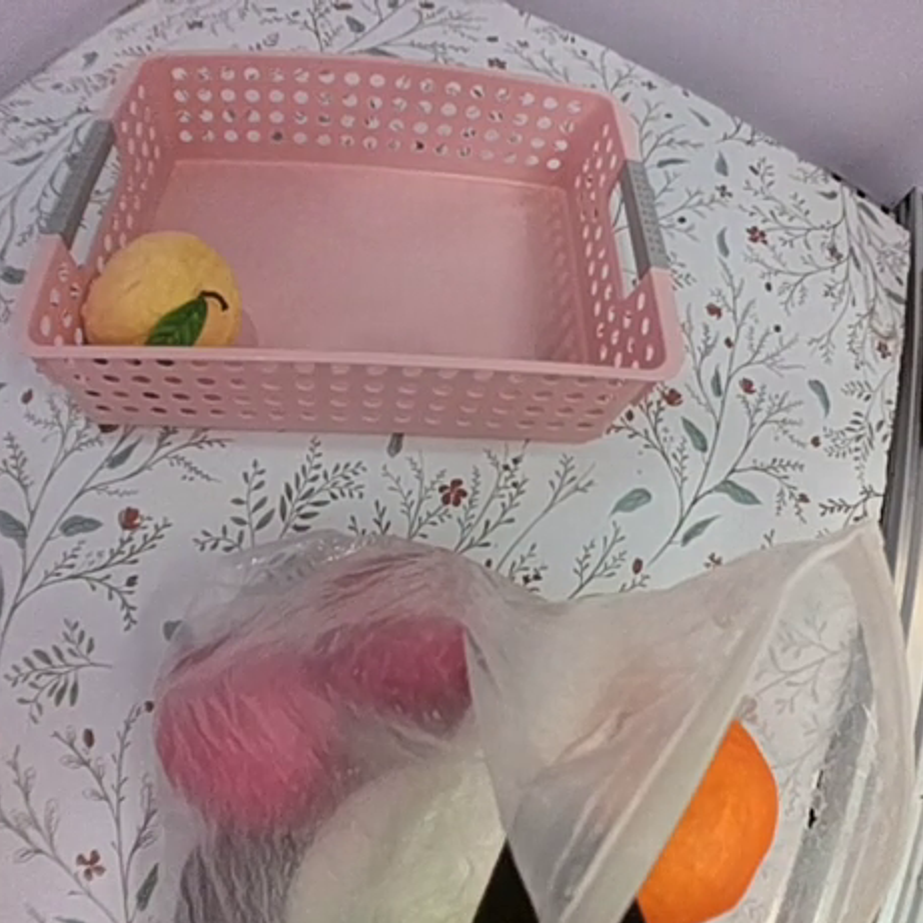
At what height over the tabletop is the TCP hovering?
Approx. 20.7 centimetres
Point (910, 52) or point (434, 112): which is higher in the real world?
Point (910, 52)
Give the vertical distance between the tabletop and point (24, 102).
Approx. 0.0 centimetres
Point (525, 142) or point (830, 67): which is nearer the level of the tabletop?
Point (525, 142)
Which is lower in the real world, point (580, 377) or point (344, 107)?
Point (344, 107)
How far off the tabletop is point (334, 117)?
Approx. 4.2 centimetres
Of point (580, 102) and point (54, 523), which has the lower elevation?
Point (54, 523)
